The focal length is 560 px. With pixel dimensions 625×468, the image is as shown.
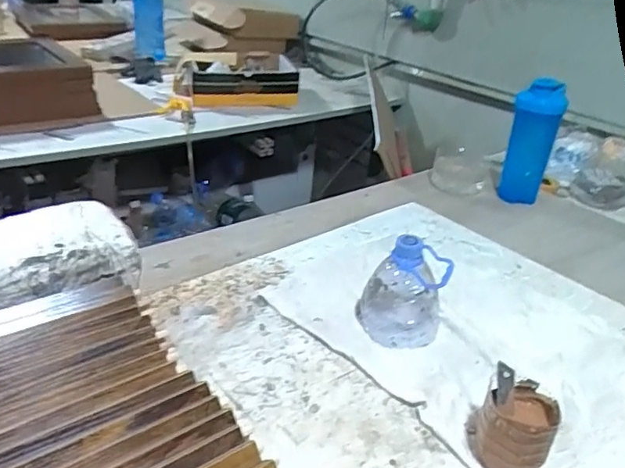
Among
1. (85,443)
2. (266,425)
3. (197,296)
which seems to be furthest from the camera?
(197,296)

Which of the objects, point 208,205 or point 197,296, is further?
point 208,205

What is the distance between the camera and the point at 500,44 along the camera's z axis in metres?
1.409

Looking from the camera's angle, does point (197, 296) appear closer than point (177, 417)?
No

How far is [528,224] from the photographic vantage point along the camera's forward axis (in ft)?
3.341

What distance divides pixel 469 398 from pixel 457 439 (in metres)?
0.058

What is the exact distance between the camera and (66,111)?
1528 mm

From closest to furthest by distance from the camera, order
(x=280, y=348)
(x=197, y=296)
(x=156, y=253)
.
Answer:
1. (x=280, y=348)
2. (x=197, y=296)
3. (x=156, y=253)

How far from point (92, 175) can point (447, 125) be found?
114.2cm

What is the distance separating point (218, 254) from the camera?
838 mm

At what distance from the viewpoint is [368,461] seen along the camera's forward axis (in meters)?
0.533

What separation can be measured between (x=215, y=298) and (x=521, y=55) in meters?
1.107

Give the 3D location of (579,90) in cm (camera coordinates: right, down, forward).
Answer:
(73.9, -39.9, 156.3)

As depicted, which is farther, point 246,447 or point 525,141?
point 525,141

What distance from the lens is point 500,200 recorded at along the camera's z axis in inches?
41.59

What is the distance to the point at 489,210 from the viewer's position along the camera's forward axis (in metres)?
1.059

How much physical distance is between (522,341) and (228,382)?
0.354 metres

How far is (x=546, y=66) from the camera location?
4.876 feet

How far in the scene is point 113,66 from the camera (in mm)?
2044

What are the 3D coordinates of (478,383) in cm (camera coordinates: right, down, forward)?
(18.3, 16.5, 62.6)

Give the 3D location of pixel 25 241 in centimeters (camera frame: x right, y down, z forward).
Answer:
(-33.9, 0.9, 64.7)

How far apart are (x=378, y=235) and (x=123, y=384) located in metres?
0.493

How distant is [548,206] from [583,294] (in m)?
0.292
